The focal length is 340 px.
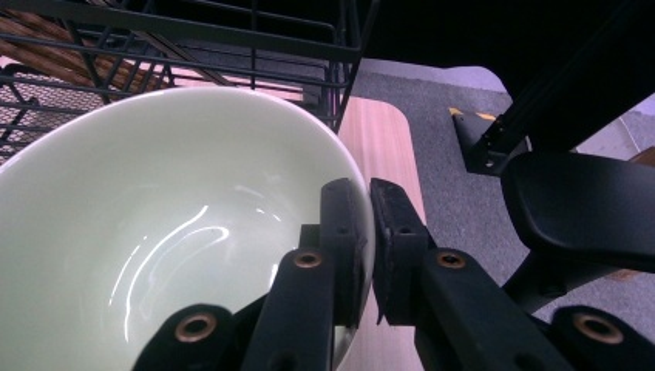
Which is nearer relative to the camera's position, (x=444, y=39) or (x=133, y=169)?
(x=133, y=169)

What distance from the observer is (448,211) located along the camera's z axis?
1078 mm

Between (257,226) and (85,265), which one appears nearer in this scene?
(85,265)

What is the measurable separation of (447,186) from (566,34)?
564 millimetres

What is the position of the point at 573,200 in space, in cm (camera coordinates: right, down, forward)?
(18.0, 1.1, 24.1)

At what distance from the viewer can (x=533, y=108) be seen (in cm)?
106.4

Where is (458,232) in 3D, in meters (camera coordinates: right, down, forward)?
(0.408, 0.150, 1.036)

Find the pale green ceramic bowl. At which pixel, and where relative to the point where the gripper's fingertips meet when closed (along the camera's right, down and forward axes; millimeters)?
(155,232), offset (-93, 17, 48)

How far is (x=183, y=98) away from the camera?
0.130m

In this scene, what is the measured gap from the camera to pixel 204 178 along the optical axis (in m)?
0.166

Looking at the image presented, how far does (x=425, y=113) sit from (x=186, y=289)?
51.45 inches

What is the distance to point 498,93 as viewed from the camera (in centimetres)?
153.9

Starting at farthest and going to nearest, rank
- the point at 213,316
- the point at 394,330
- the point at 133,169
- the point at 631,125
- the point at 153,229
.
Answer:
the point at 631,125 > the point at 394,330 > the point at 153,229 > the point at 133,169 > the point at 213,316

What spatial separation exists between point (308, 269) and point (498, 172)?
1290 mm

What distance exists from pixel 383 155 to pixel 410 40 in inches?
43.52

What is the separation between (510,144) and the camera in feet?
3.929

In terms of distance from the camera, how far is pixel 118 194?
13.6 cm

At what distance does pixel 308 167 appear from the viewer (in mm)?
143
